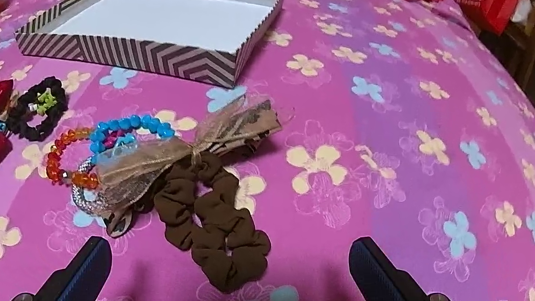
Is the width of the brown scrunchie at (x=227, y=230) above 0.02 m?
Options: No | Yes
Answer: Yes
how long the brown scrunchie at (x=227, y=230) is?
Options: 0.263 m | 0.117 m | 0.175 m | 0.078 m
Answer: 0.078 m
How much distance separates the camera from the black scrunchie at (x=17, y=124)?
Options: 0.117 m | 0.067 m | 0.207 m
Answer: 0.207 m
